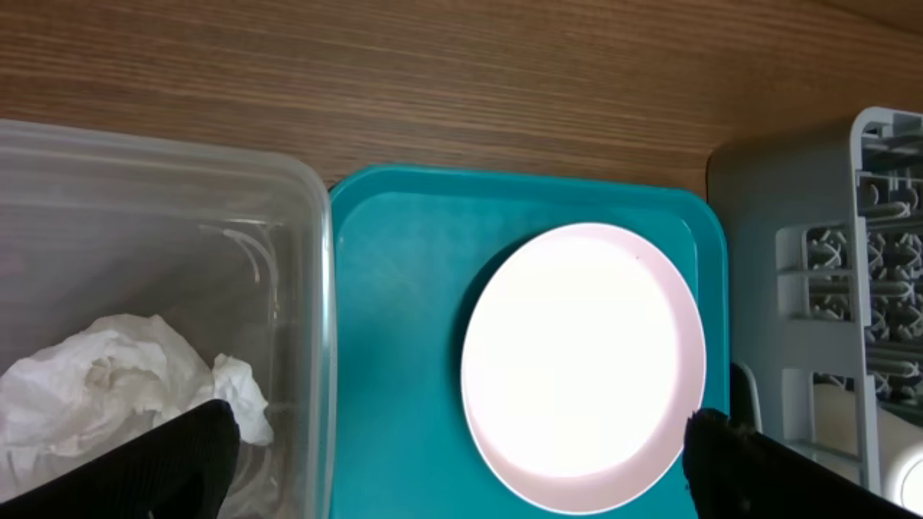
lateral correction for the pale pink plate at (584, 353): Right
lateral correction for the teal tray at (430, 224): Left: 20 mm
forward distance from the gripper tips along the gripper's pointing direction to the teal tray: 205 mm
the pale pink plate depth: 325 mm
